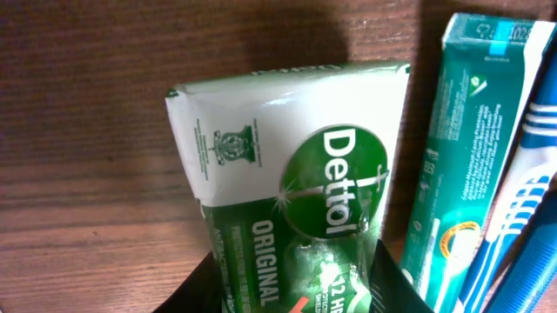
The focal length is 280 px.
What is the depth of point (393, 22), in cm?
8.5
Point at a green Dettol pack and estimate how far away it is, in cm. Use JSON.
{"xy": [285, 131], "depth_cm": 5.7}
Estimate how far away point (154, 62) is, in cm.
8.8
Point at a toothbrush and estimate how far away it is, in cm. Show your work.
Pixel: (533, 169)
Endpoints: (503, 183), (541, 197)
Apparent span = √((541 − 503)² + (197 − 183)²) = 40 px
Actual span ≈ 1.3 cm
Depth = focal length × actual span ÷ apparent span = 280 × 1.3 ÷ 40 = 9.1 cm
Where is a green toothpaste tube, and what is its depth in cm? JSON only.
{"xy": [493, 46], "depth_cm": 7.9}
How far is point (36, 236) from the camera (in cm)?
11.1
